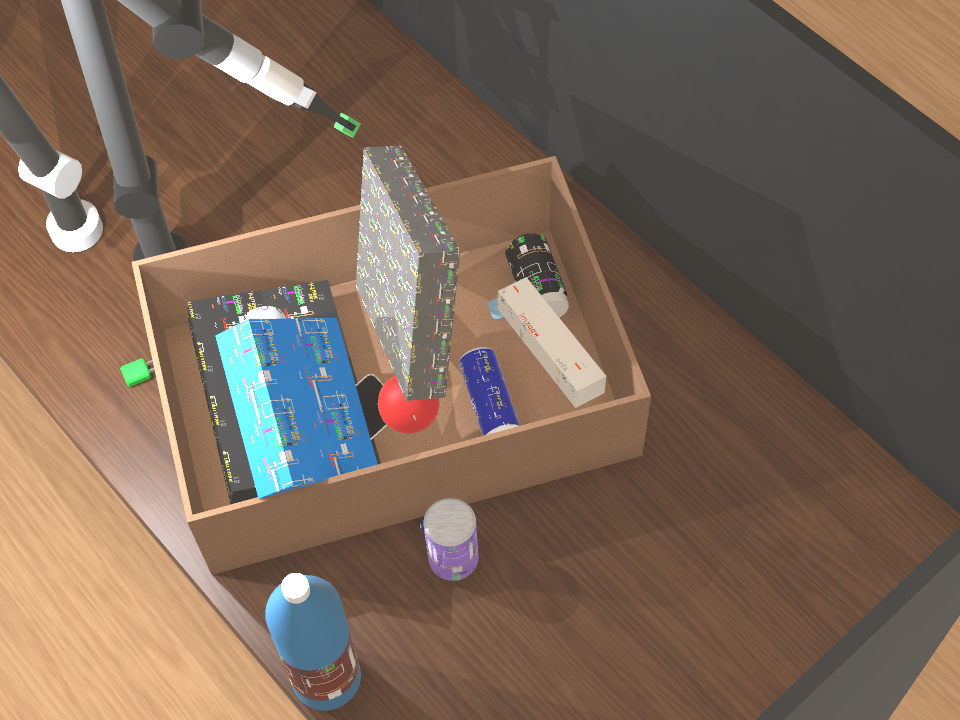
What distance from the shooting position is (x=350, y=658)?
185.9 cm

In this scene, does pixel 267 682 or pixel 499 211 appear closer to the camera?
pixel 499 211

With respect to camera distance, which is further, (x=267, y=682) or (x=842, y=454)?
(x=267, y=682)

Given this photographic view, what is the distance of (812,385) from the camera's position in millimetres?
2151

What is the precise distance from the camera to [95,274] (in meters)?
2.28

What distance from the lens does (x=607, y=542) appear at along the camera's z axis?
204.3cm

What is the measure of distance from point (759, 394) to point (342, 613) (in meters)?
0.71

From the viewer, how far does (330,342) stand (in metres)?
2.00

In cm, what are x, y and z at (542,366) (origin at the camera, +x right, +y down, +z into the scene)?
(8.8, 0.9, 217.7)

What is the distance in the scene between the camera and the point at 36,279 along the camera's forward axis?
2.28m

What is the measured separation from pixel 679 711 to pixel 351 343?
69.1cm

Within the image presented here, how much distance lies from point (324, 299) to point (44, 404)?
0.42 metres

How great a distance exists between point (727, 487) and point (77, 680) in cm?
141.6

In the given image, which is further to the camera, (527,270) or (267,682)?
(267,682)

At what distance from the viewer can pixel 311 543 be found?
6.694 ft

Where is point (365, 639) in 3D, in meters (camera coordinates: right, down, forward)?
(-0.147, 0.360, 1.985)

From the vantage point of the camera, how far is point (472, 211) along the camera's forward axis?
219.5cm
